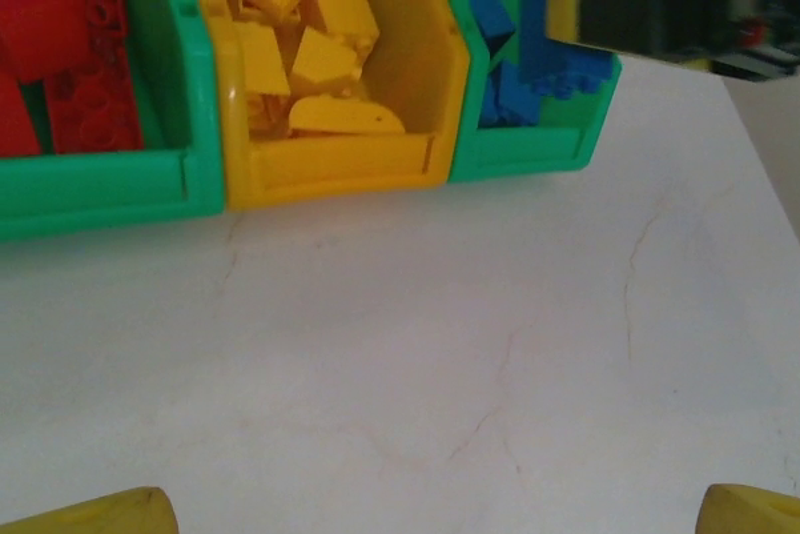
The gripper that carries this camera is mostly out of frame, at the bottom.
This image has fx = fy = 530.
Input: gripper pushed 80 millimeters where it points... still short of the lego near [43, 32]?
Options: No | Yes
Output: Yes
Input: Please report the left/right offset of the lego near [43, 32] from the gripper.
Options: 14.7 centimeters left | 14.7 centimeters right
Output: 14.7 centimeters left
